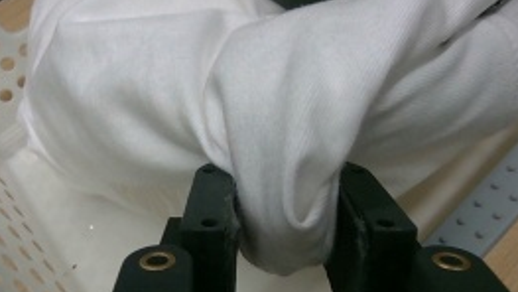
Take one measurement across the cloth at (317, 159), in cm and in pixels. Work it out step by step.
Real span ≈ 5.3 cm
Edges: (317, 4), (317, 263)
Span in the image = 263 - 4 = 259 px
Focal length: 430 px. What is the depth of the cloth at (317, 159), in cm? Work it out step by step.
Depth = focal length · real span / span in the image = 430 · 5.3 / 259 = 8.8 cm
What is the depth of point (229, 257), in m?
0.077
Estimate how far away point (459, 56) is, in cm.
8.5
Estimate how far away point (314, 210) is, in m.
0.085
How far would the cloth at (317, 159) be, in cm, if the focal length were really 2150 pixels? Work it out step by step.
Depth = focal length · real span / span in the image = 2150 · 5.3 / 259 = 44.0 cm
